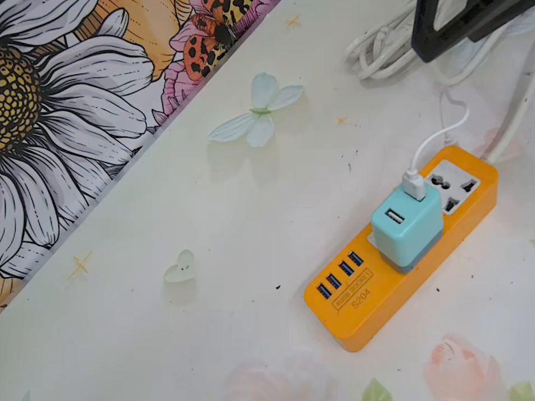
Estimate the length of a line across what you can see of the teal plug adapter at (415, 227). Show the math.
Physical span: about 4.5 cm
Edges: (383, 201), (436, 243)
Apparent span = sqrt((436 - 383)^2 + (243 - 201)^2) = 68 px
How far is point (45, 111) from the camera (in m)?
0.414
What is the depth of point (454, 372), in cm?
24.8
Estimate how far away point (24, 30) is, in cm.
37.3
